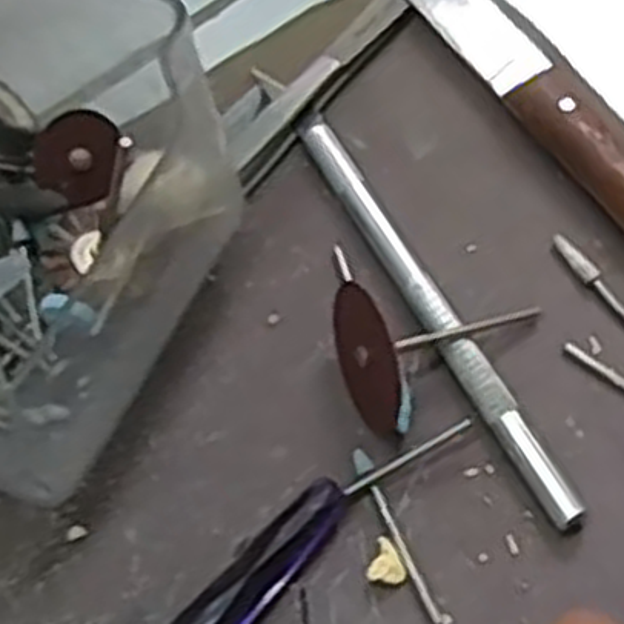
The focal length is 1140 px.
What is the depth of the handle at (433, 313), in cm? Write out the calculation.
Opposite edges: (301, 117), (574, 527)
True span ≈ 11.8 cm
Span in the image = sqrt((574 - 301)^2 + (527 - 117)^2) = 493 px
Depth = focal length * true span / span in the image = 1140 * 11.8 / 493 = 27.3 cm
